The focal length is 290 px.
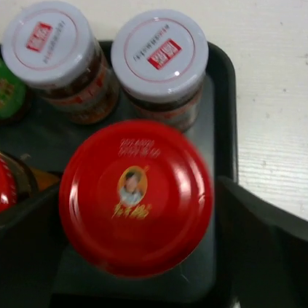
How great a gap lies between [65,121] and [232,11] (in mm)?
200

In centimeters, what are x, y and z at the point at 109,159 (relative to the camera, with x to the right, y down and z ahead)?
(-1.8, 0.2, 11.3)

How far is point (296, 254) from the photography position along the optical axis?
6.8 centimetres

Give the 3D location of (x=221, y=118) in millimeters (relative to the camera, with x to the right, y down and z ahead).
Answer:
(60, -31, 255)

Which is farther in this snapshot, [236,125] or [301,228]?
[236,125]

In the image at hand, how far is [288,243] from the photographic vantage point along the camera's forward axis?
7.2cm

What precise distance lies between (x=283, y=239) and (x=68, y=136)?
23.2cm

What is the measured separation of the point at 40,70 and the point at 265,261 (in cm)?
16.7

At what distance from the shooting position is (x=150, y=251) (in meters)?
0.102

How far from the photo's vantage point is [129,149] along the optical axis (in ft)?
0.369

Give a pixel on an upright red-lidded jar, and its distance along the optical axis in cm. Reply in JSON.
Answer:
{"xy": [136, 196], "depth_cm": 10.7}

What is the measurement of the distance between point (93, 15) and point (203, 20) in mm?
115

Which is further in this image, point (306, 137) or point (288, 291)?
point (306, 137)

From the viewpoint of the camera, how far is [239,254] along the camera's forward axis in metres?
0.115

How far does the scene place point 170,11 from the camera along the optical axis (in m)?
0.183

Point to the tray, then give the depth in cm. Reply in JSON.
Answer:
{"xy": [229, 116], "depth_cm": 24.0}

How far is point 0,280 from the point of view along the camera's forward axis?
8.1cm

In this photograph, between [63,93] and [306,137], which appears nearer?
[63,93]

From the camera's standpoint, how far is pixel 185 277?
238 mm
